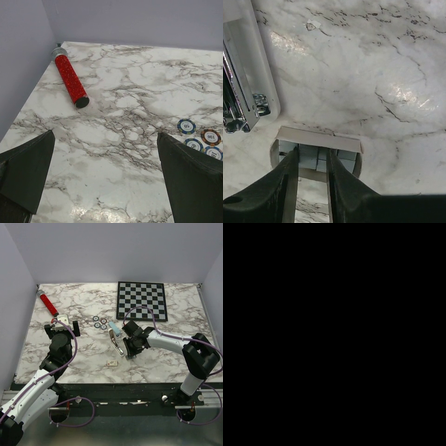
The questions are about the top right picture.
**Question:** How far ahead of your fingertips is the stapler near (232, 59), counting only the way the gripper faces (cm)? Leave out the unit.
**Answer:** 1.2

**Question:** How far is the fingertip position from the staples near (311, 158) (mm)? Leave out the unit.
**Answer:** 5

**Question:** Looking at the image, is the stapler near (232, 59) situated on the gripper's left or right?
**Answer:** left

